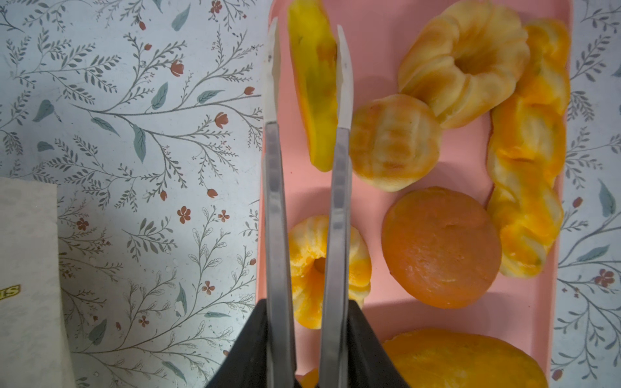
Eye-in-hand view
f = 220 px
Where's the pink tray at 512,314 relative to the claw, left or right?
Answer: Right.
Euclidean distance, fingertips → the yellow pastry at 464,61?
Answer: ~224mm.
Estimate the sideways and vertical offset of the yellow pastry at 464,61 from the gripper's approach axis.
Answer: Right by 137mm / up by 96mm.
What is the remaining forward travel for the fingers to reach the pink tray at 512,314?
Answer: ~69mm.
